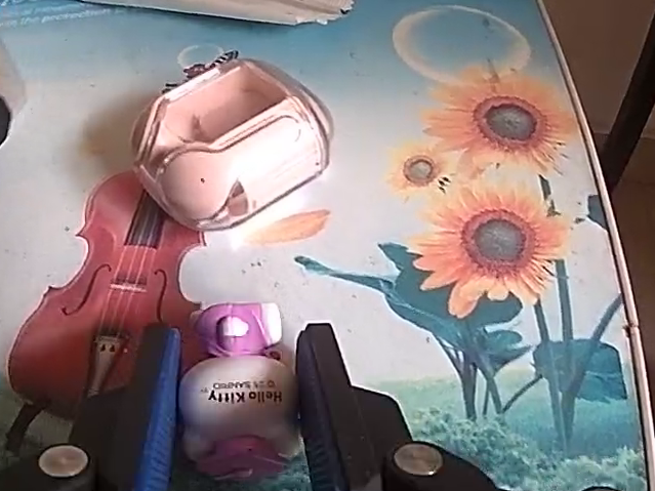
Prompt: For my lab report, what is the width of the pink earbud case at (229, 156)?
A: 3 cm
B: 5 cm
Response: B: 5 cm

